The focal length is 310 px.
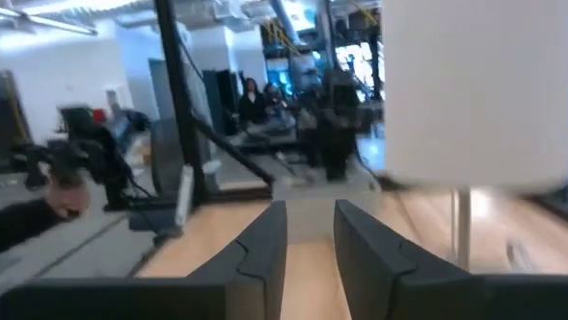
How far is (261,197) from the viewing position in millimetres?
826

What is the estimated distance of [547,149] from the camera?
9.62 inches

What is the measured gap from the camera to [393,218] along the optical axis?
61.9 centimetres

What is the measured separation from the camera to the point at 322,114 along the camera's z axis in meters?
0.565

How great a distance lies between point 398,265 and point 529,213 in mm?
670

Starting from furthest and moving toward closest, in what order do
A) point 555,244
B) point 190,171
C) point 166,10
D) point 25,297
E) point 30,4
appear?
point 30,4, point 190,171, point 166,10, point 555,244, point 25,297

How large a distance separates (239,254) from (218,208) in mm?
759

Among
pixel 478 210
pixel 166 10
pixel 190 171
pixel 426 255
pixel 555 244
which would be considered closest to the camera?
pixel 426 255

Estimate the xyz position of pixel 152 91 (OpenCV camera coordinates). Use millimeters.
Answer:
(-2010, -1039, 4716)

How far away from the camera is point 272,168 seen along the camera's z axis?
829 millimetres

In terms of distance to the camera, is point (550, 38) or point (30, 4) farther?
point (30, 4)

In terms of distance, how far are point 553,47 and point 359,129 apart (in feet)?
1.076

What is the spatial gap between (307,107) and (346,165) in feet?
0.726

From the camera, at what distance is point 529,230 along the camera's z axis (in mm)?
517

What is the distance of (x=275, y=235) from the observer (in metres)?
0.076

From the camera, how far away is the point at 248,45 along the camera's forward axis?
4.790 metres

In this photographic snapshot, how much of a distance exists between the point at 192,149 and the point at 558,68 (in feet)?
2.318

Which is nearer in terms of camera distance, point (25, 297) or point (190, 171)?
point (25, 297)

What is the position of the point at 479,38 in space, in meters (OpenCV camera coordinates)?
(0.150, -0.093, 0.236)

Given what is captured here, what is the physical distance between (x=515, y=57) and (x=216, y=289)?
28.5cm

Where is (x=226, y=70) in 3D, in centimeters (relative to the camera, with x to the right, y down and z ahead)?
(-85.8, -134.2, 466.3)

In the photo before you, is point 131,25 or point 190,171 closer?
point 190,171

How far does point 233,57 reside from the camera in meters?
4.771
